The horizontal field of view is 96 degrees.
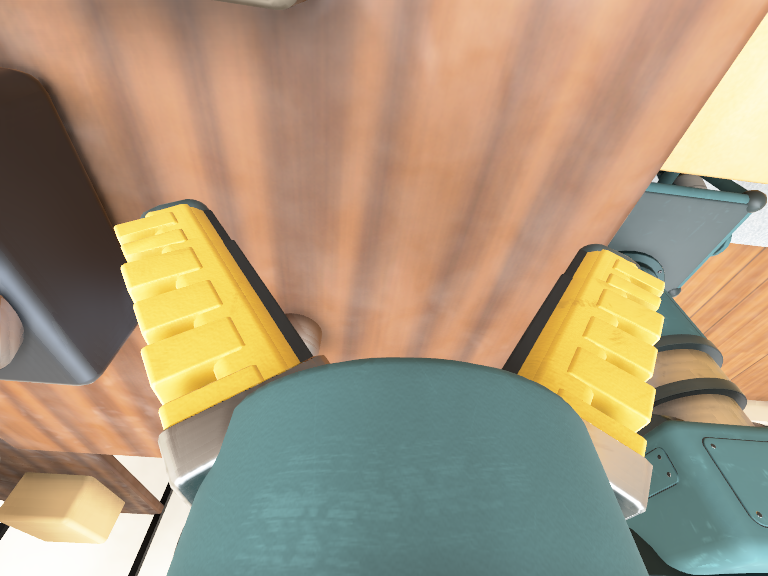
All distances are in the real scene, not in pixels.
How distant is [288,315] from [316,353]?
3.7 centimetres

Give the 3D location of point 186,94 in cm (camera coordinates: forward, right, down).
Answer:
(16.8, -9.5, -9.3)

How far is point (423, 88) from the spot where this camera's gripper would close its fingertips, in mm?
98

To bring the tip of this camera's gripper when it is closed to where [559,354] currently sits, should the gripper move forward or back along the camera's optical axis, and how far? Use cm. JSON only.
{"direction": "back", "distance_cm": 4.4}

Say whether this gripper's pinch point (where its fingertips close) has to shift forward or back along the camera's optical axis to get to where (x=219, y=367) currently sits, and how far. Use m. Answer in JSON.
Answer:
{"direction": "back", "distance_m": 0.055}

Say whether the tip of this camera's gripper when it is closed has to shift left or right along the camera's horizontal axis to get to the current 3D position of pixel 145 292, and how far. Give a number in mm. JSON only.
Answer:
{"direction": "left", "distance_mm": 55}

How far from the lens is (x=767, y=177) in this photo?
1.305ft

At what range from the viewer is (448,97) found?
167mm

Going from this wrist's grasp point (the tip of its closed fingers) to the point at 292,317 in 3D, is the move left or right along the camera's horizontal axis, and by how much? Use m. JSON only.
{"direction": "left", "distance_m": 0.075}

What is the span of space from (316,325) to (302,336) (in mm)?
19

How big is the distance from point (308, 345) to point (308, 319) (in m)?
0.02

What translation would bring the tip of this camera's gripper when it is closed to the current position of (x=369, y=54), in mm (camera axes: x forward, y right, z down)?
(38, -11, -95)

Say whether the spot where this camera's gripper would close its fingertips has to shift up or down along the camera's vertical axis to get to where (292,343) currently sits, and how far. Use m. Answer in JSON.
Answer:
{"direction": "down", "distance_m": 0.021}

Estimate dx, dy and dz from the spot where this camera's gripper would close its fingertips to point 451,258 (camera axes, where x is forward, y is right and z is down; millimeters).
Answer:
(115, 41, -10)

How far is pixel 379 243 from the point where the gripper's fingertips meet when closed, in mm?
109

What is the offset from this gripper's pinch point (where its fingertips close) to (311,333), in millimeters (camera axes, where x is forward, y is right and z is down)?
(150, -60, 45)

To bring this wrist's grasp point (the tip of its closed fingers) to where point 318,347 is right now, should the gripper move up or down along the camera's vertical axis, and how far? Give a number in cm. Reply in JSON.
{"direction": "down", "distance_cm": 5.6}

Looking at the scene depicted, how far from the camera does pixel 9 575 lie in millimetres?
1054

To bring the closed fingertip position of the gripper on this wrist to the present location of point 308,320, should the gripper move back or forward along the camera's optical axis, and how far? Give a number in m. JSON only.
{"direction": "forward", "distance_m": 0.155}

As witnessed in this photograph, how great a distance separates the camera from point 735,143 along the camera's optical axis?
0.37 metres
